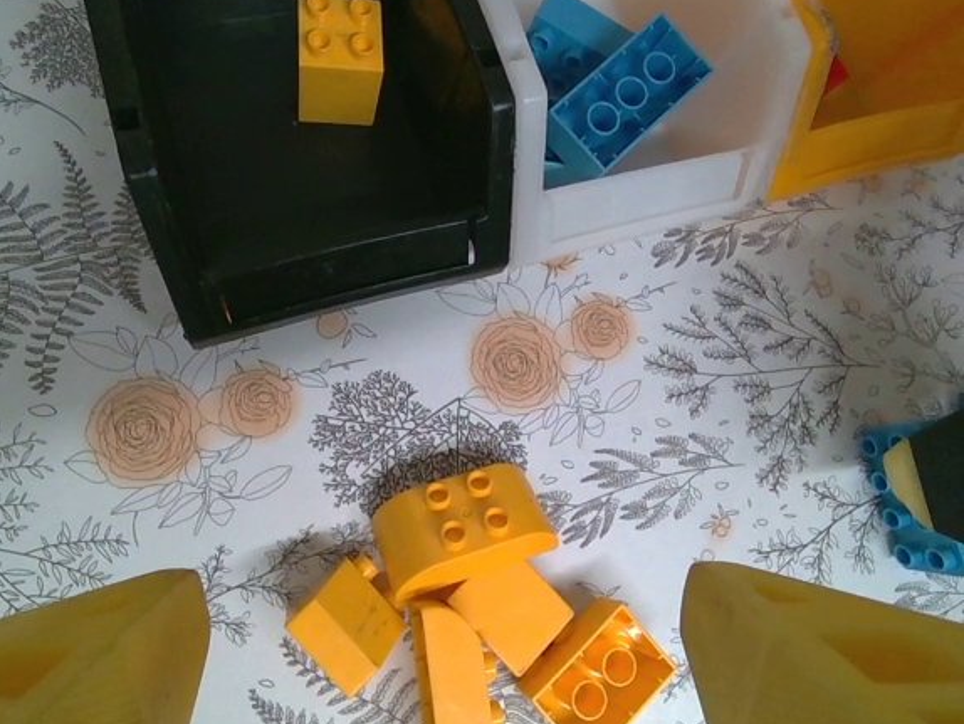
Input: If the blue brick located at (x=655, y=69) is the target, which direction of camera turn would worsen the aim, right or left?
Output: Left
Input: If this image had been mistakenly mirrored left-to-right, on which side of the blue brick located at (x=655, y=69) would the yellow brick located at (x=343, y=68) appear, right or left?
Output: Right
